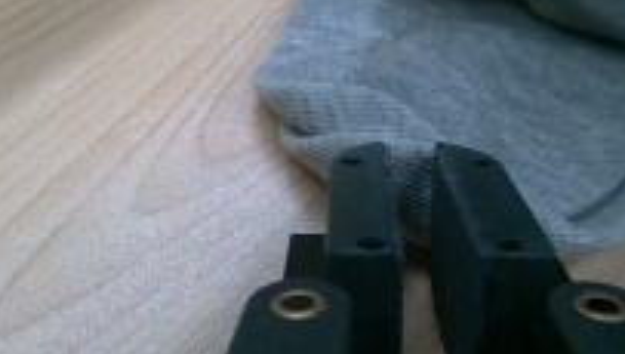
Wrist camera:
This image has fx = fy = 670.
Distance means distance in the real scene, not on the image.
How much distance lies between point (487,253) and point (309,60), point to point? Looks like 2.4 inches.
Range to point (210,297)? 4.3 inches, roughly.
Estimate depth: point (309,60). 4.8 inches, roughly.
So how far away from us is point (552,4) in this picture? Maybe 4.9 inches.
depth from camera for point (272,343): 2.4 inches, roughly.
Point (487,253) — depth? It's about 2.7 inches away.
